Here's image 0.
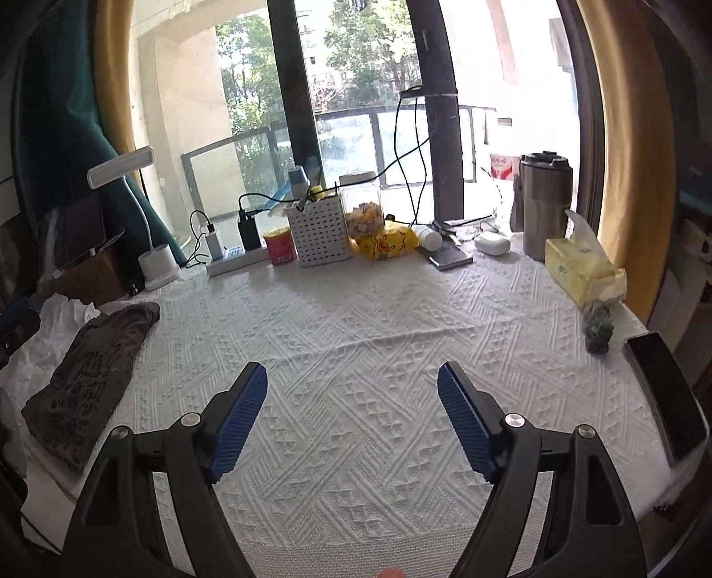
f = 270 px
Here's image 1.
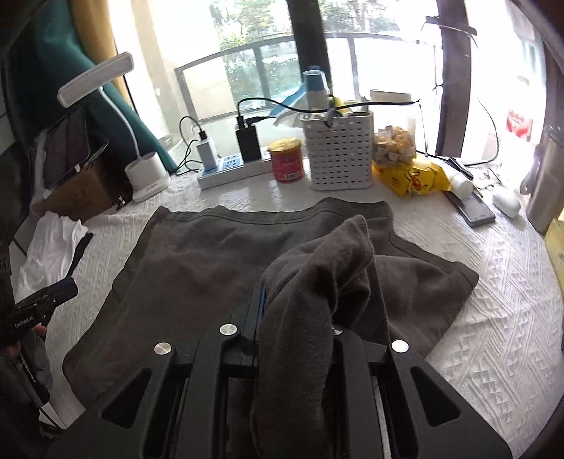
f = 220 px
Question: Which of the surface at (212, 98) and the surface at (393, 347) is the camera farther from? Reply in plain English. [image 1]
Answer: Looks like the surface at (212, 98).

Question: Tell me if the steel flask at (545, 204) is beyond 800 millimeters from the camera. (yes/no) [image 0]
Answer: no

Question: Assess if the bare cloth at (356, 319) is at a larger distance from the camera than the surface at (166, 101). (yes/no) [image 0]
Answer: no

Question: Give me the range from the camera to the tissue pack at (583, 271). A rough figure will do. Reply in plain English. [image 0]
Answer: Roughly 254 millimeters.

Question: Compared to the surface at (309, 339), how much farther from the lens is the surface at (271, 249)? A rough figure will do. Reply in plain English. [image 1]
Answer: Roughly 181 millimeters.

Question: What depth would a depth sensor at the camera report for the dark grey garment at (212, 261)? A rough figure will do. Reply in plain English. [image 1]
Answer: Estimated at 251 millimeters.

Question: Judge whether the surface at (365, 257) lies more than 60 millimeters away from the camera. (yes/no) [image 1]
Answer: yes

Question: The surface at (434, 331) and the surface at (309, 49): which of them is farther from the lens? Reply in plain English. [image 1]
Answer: The surface at (309, 49) is farther.

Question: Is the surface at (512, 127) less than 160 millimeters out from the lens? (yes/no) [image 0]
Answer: no

